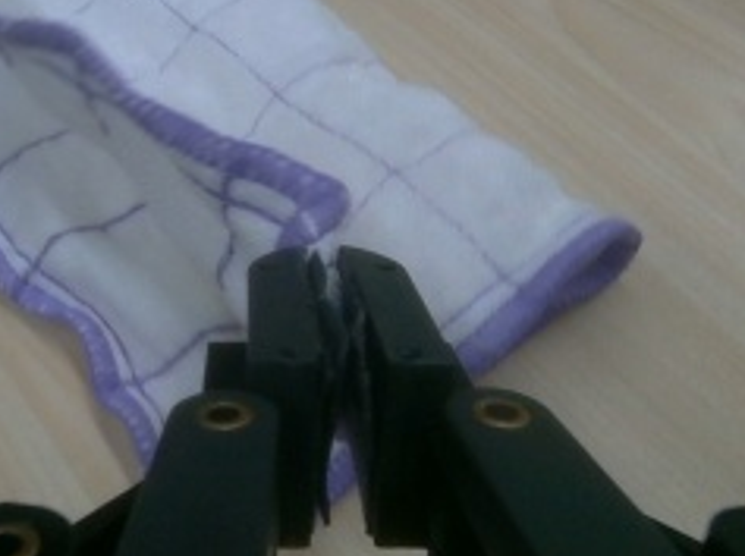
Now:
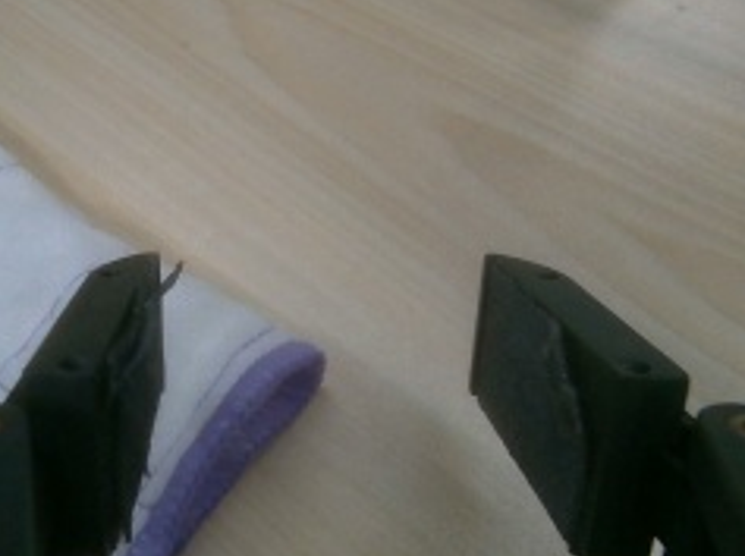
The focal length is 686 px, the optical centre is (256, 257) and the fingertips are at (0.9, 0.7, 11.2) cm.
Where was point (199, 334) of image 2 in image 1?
[539, 209]
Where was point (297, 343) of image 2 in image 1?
[618, 220]
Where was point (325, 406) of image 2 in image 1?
[624, 297]
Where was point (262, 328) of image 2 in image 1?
[588, 209]
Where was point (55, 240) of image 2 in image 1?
[436, 107]
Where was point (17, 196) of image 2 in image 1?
[393, 79]
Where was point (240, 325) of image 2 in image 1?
[570, 207]
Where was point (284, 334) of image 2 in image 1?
[607, 213]
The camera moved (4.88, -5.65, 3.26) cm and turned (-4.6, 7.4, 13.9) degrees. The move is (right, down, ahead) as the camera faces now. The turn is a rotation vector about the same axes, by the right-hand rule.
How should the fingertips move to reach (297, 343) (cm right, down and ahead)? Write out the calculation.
In image 1: (618, 220)
Lens distortion: small
With the camera's turn undone = (618, 220) rotated by (4.6, -7.4, -13.9) degrees = (491, 96)
Shift in y = 96 − 343 = -247 px
Pixels from centre = 96 − 257 = -161 px
Depth = (focal length × move down − pixels from centre × move ahead) ÷ shift = (686 × (-5.65) − (-161) × 3.26) ÷ (-247) = (-3875.9 − (-524.86)) ÷ (-247) = -3351.04 ÷ (-247) = 13.6 cm
Right of the camera = (x − centre x) × depth ÷ focal length = (297 − 256) × 13.6 ÷ 686 = 0.8 cm
Down from the camera = (y − centre y) × depth ÷ focal length = (343 − 257) × 13.6 ÷ 686 = 1.7 cm
From the fingertips = (right, down, depth) − fingertips = (0.8, 1.7, 13.6) − (0.9, 0.7, 11.2) = (-0.1, 1.0, 2.4) cm
Between the fingers? no
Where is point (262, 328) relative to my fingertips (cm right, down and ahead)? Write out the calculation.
In image 1: (588, 209)
Lens distortion: small
With the camera's turn undone = (588, 209) rotated by (4.6, -7.4, -13.9) degrees = (462, 92)
Shift in y = 92 − 328 = -236 px
Pixels from centre = 92 − 257 = -165 px
Depth = (focal length × move down − pixels from centre × move ahead) ÷ shift = (686 × (-5.65) − (-165) × 3.26) ÷ (-236) = (-3875.9 − (-537.9)) ÷ (-236) = -3338 ÷ (-236) = 14.1 cm
Right of the camera = (x − centre x) × depth ÷ focal length = (262 − 256) × 14.1 ÷ 686 = 0.1 cm
Down from the camera = (y − centre y) × depth ÷ focal length = (328 − 257) × 14.1 ÷ 686 = 1.5 cm
From the fingertips = (right, down, depth) − fingertips = (0.1, 1.5, 14.1) − (0.9, 0.7, 11.2) = (-0.8, 0.8, 2.9) cm
Between the fingers? no
